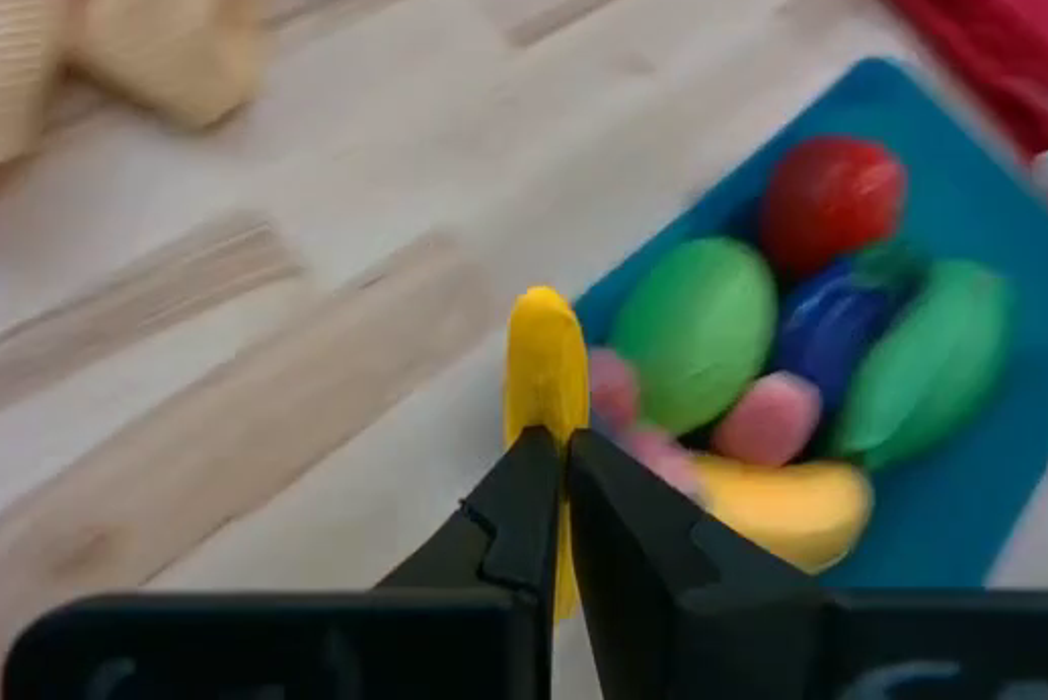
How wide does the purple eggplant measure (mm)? 33mm wide.
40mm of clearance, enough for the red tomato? No
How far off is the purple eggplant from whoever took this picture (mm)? 230mm.
